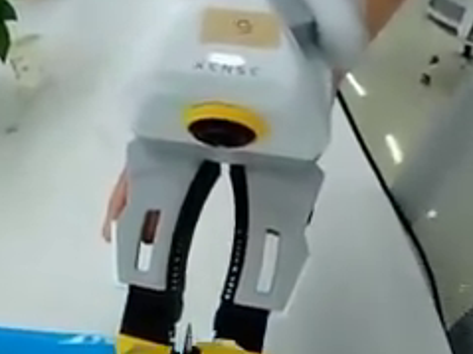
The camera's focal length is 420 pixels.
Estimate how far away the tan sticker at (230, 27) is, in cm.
13.3
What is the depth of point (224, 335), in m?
0.159
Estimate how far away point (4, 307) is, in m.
0.333
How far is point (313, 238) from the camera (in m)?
0.365
